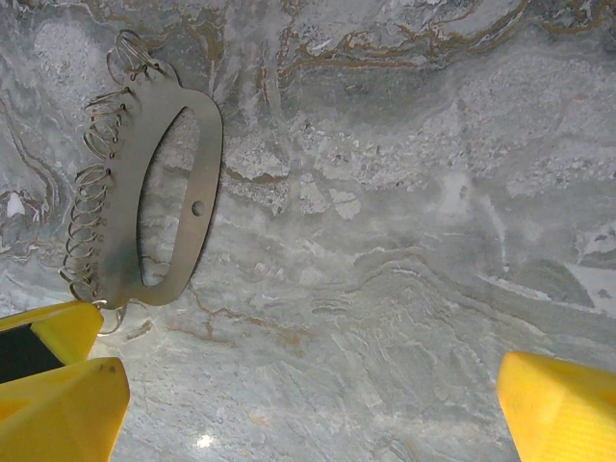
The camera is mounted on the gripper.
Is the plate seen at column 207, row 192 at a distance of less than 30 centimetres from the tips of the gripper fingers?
yes
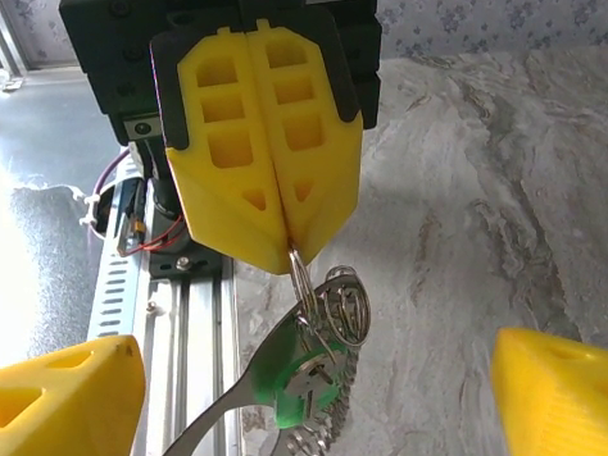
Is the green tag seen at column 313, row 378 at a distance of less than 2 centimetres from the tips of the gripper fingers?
no
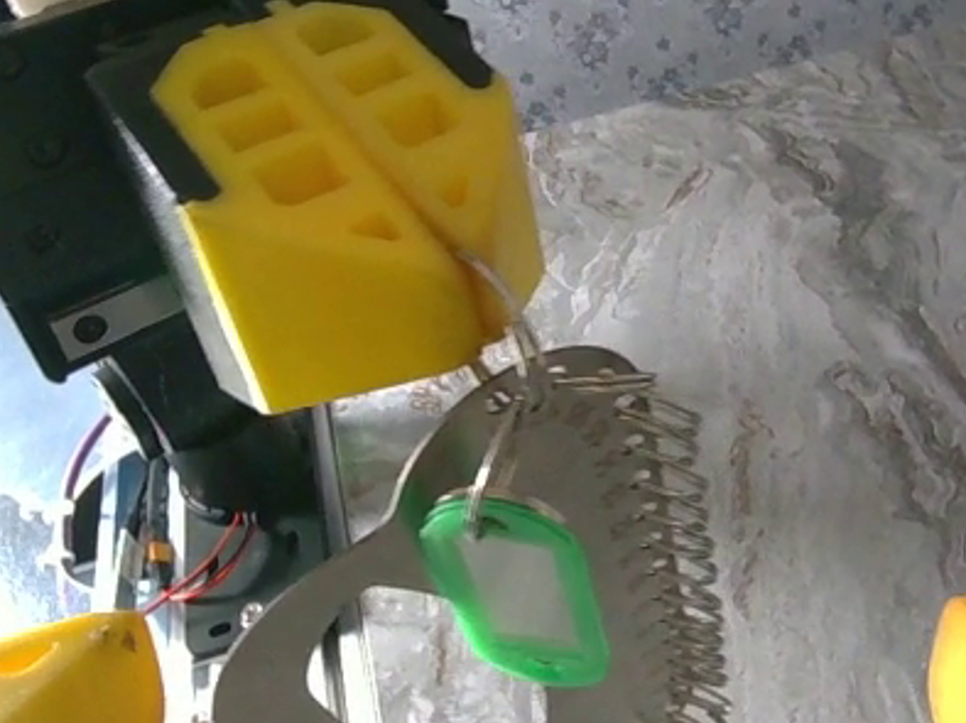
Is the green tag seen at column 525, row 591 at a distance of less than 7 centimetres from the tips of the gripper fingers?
yes
